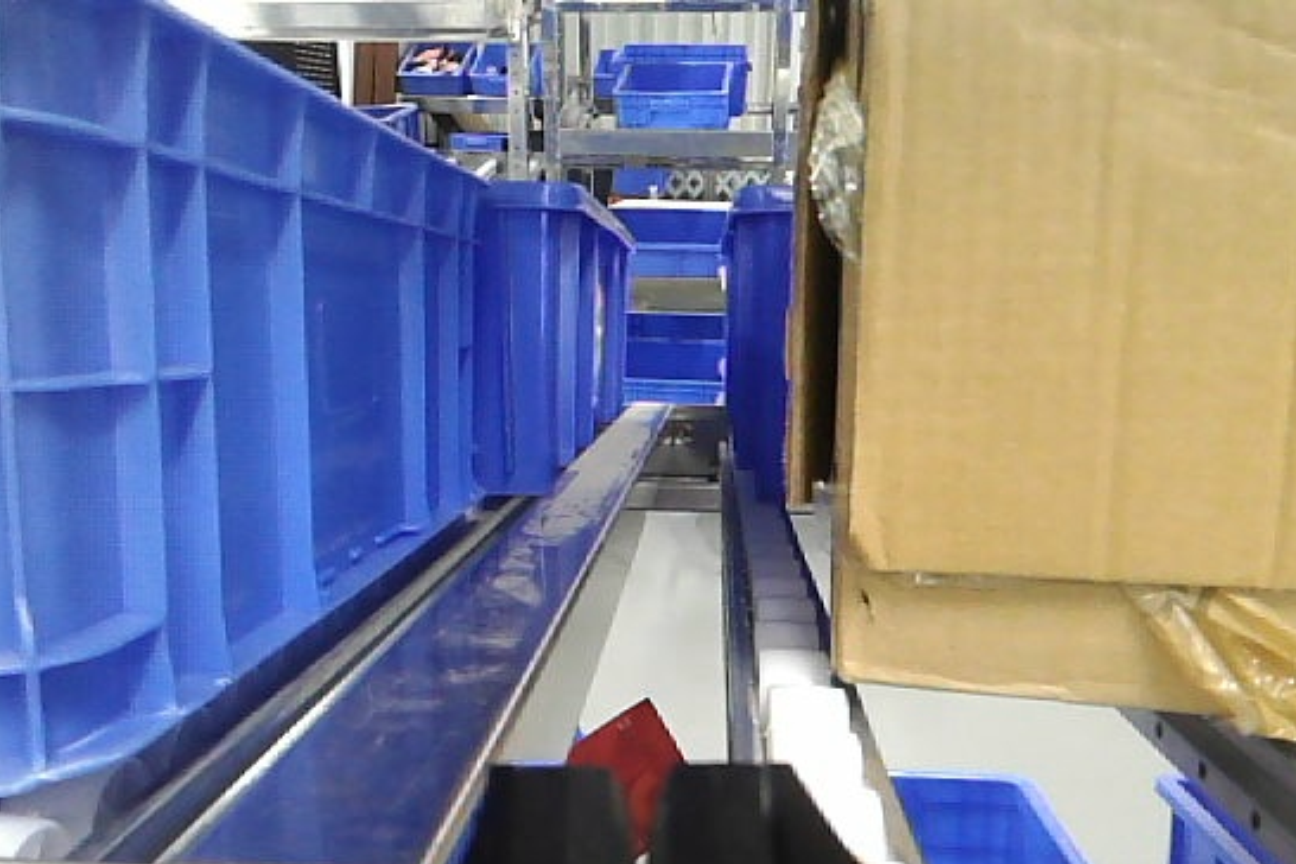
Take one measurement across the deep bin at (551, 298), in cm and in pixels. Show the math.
Physical size ≈ 16.9 cm
Edges: (542, 492), (557, 184)
Apparent size = √((557 - 542)² + (492 - 184)²) = 308 px
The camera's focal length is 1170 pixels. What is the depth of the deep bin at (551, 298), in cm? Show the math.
Distance = focal length × physical size / apparent size = 1170 × 16.9 / 308 = 64.2 cm
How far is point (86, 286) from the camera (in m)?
0.25
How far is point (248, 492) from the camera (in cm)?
32.3
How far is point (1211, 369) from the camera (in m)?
0.29
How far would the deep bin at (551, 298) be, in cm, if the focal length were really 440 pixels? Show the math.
Distance = focal length × physical size / apparent size = 440 × 16.9 / 308 = 24.1 cm
